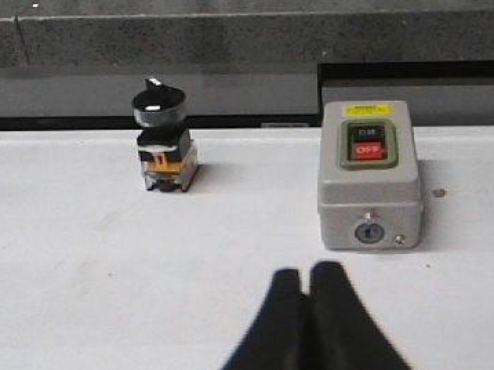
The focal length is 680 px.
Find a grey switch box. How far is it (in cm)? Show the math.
Location: (369, 174)
Edges: (319, 175), (418, 175)
Size in the image = 418 - 319 = 99 px
Physical size ≈ 5.5 cm
Distance from the camera = focal length × physical size / size in the image = 680 × 5.5 / 99 = 37.8 cm
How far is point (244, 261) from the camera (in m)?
0.40
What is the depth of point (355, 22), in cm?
48.0
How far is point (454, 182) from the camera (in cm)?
45.3
